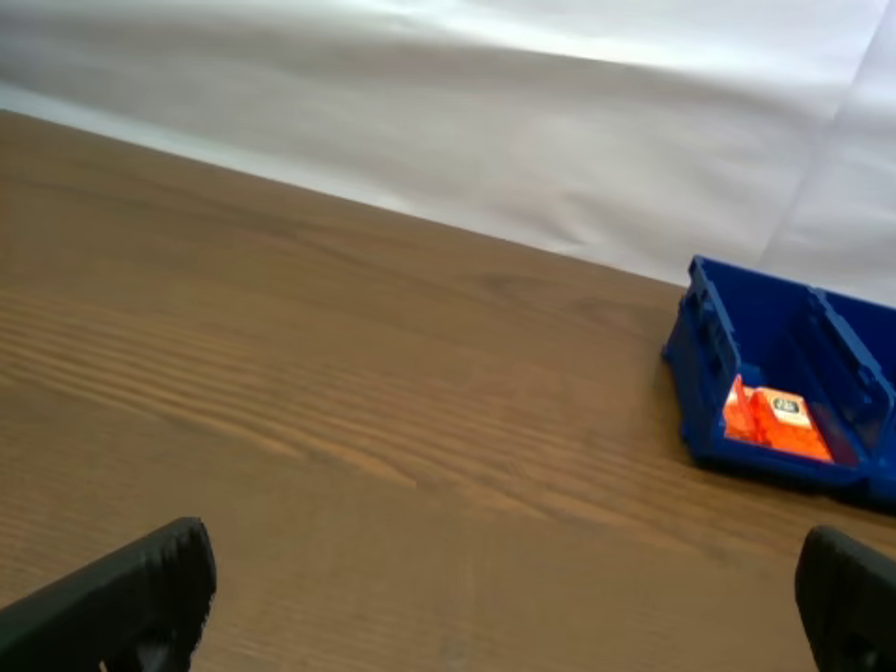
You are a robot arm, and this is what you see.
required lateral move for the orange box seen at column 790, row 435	right
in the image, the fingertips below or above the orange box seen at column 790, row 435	below
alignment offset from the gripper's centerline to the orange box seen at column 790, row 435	right: 17.1 cm, then down: 15.0 cm
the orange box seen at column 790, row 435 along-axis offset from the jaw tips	25.2 cm
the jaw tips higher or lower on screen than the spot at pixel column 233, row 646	higher
